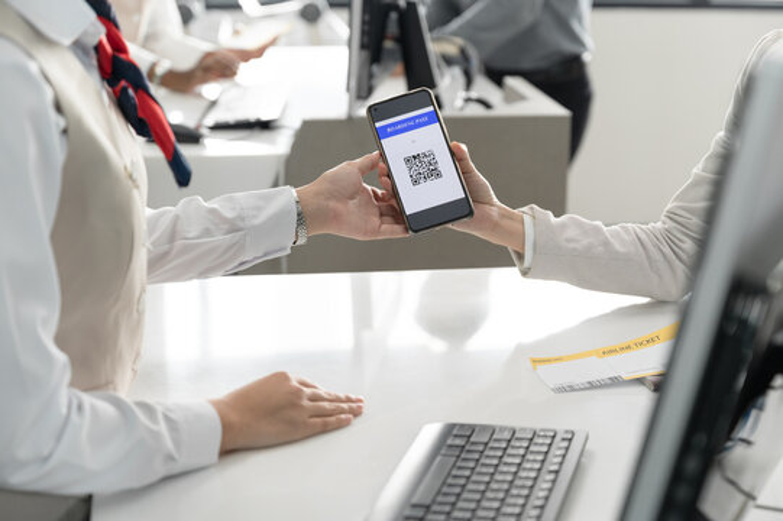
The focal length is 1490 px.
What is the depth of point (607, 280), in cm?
165.6
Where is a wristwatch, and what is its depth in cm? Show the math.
Pixel: (300, 222)
Opposite edges: (294, 188), (301, 243)
Span in pixels = √((301 - 294)² + (243 - 188)²) = 55 px
Actual span ≈ 6.1 cm
Depth = focal length × actual span / span in pixels = 1490 × 6.1 / 55 = 165.3 cm
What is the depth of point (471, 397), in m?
1.45
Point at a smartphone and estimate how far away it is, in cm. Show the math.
Pixel: (420, 161)
Opposite edges: (397, 96), (443, 223)
Span in pixels = √((443 - 397)² + (223 - 96)²) = 135 px
Actual span ≈ 14.6 cm
Depth = focal length × actual span / span in pixels = 1490 × 14.6 / 135 = 161.1 cm
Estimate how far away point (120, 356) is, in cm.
137.5
